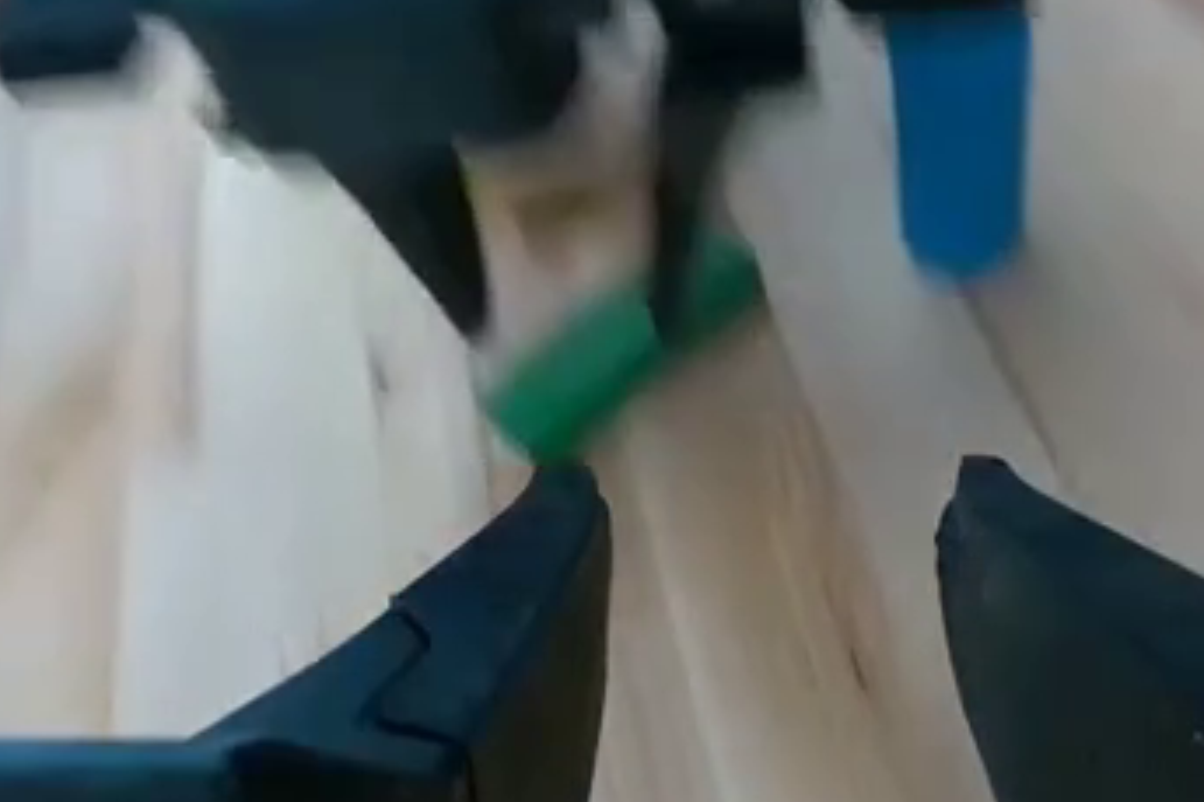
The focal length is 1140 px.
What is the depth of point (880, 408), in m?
0.260
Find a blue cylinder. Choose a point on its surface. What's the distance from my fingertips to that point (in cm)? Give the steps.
Where the fingertips would meet: at (770, 521), depth ≈ 11.0 cm
Blue cylinder: at (946, 148), depth ≈ 24.4 cm
Ahead = object depth - fingertip depth = 24.4 - 11.0 = 13.4 cm
Right of the fingertips ≈ 5.0 cm
Down from the fingertips ≈ -5.6 cm
Straight-line distance = sqrt(ahead^2 + right^2 + down^2) = sqrt(13.4^2 + 5.0^2 + (-5.6)^2) = 15.4 cm
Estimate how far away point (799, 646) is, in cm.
23.2
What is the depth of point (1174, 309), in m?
0.258
